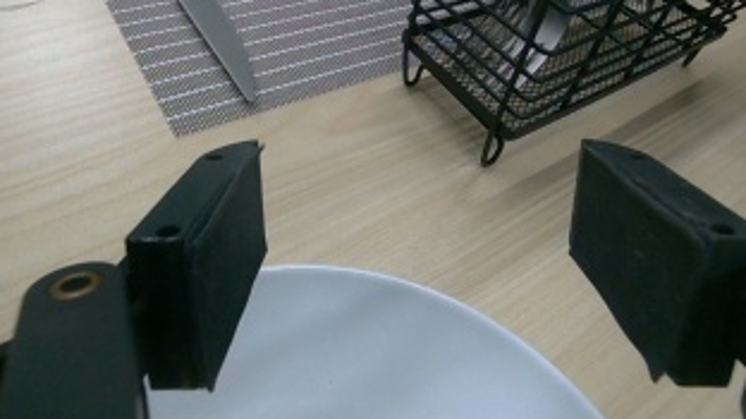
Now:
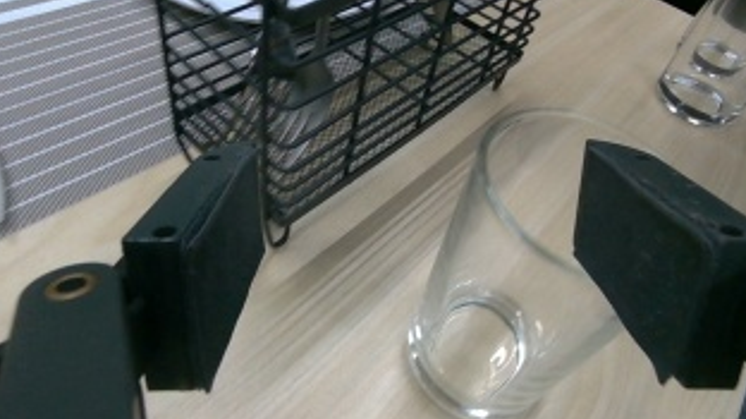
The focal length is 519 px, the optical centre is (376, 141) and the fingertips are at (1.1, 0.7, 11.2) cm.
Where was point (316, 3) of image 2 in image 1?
out of view
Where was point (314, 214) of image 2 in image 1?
[524, 141]
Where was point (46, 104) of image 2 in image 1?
[277, 15]
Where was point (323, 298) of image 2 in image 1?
[531, 217]
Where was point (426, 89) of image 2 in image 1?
[647, 39]
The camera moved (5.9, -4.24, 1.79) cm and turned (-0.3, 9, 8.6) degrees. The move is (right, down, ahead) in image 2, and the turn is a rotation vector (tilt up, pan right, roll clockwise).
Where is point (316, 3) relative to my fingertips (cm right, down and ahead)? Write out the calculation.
In image 1: out of view, so can't triangulate
Depth: about 14.7 cm
Right of the camera = (x - centre x) * depth / focal length = (316 - 376) * 14.7 / 519 = -1.7 cm
Down from the camera = (y - centre y) * depth / focal length = (3 - 141) * 14.7 / 519 = -3.9 cm
Offset = (right, down, depth) - fingertips = (-1.7, -3.9, 14.7) - (1.1, 0.7, 11.2) = (-2.8, -4.6, 3.5) cm
Between the fingers? no
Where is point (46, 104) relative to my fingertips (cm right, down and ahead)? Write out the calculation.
In image 1: (277, 15)
Lens distortion: small
With the camera's turn undone = (277, 15) rotated by (0.3, -9, -8.6) degrees = (170, 29)
Disparity in x = 170 - 46 = 124 px
Pixels from centre = 170 - 376 = -206 px
Depth = (focal length * move right - pixels from centre * move ahead) / disparity = (519 * 5.9 - (-206) * 1.79) / 124 = (3062.1 - (-368.74)) / 124 = 3430.84 / 124 = 27.7 cm
Right of the camera: about -17.8 cm
Down from the camera: about -2.0 cm
Offset = (right, down, depth) - fingertips = (-17.8, -2.0, 27.7) - (1.1, 0.7, 11.2) = (-18.9, -2.7, 16.5) cm
Between the fingers? no
